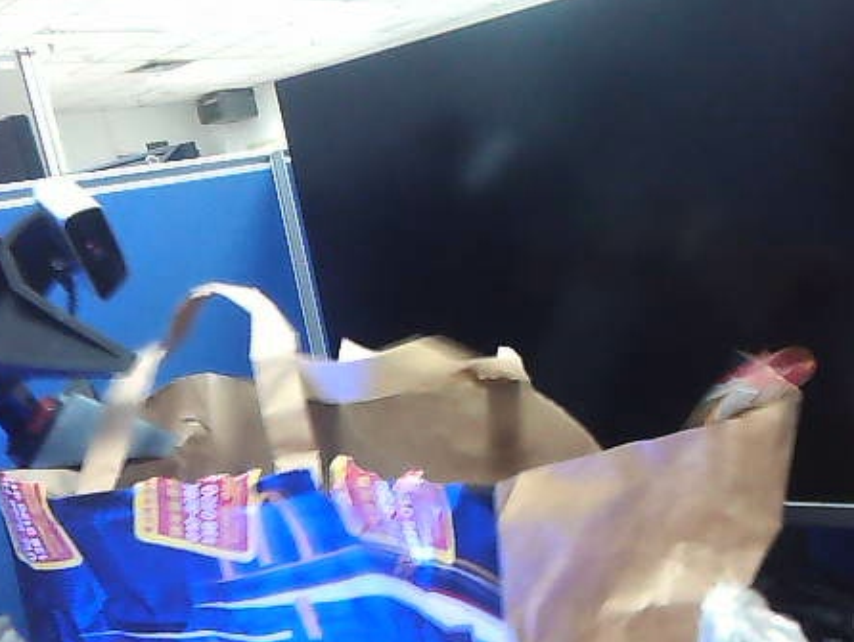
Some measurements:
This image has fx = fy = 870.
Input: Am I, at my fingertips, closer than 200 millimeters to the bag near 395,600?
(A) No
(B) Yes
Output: (A) No
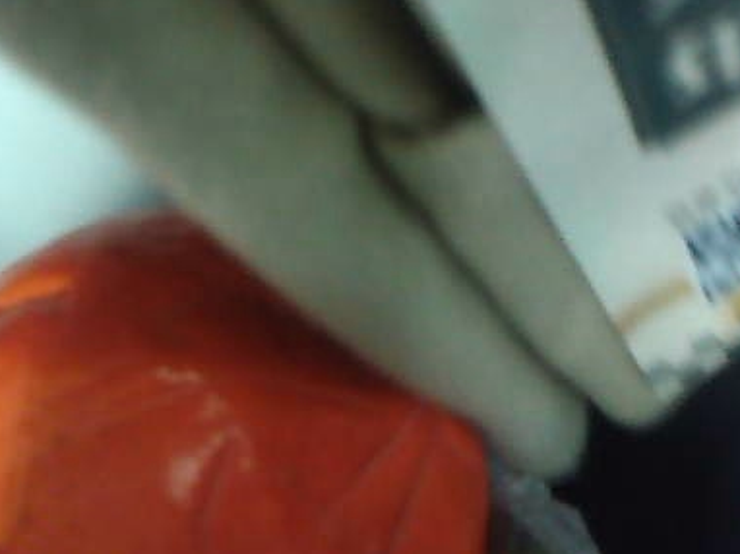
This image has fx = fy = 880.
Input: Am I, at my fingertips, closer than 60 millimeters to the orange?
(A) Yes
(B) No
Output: (A) Yes
